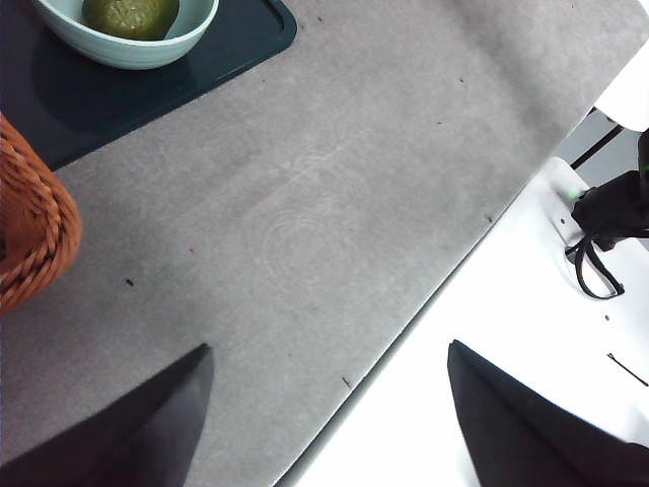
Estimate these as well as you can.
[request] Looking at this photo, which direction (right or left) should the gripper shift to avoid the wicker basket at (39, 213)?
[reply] Right
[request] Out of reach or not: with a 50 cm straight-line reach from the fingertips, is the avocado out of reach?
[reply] No
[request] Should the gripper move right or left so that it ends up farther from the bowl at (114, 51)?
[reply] Right
